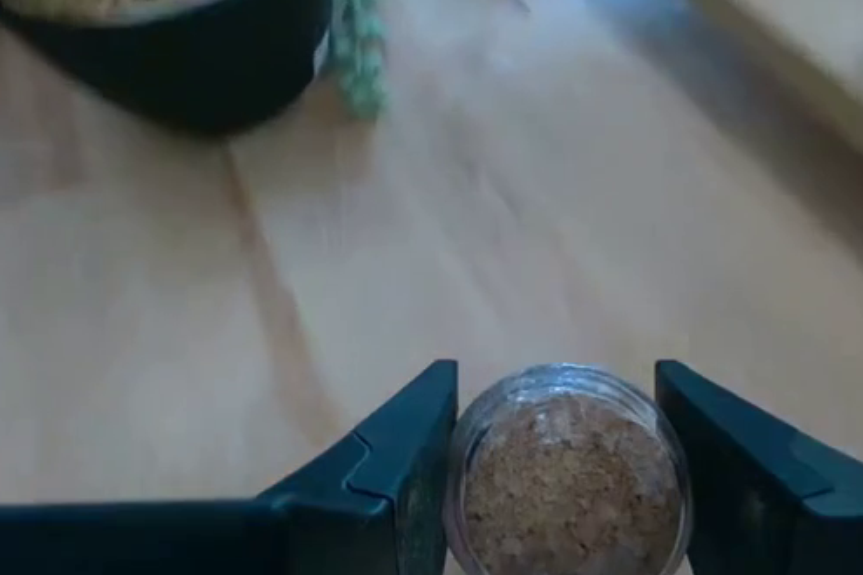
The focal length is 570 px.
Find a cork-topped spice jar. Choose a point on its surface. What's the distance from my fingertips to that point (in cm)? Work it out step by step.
Where the fingertips would meet: pixel (557, 382), depth ≈ 10.9 cm
Cork-topped spice jar: pixel (569, 488), depth ≈ 7.5 cm
Forward = object depth - fingertip depth = 7.5 - 10.9 = -3.4 cm
Right of the fingertips ≈ -0.2 cm
Down from the fingertips ≈ 0.8 cm
Straight-line distance = √(forward² + right² + down²) = √((-3.4)² + (-0.2)² + 0.8²) = 3.5 cm
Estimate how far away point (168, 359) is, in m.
0.160
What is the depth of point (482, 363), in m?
0.158
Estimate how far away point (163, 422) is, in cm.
15.1
